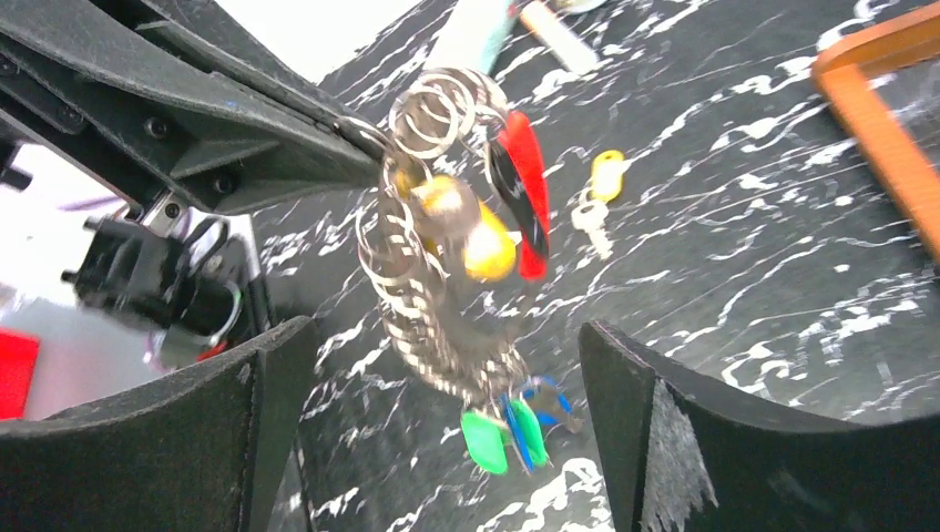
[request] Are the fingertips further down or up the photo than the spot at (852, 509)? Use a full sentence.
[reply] The fingertips are further up in the photo.
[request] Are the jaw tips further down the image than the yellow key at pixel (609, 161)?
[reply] Yes.
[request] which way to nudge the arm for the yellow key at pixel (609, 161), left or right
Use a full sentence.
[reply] The yellow key at pixel (609, 161) is positioned to the gripper's right.
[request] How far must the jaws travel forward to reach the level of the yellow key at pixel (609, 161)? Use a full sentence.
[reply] The approach-axis offset between the TCP and the yellow key at pixel (609, 161) is 23.9 centimeters.
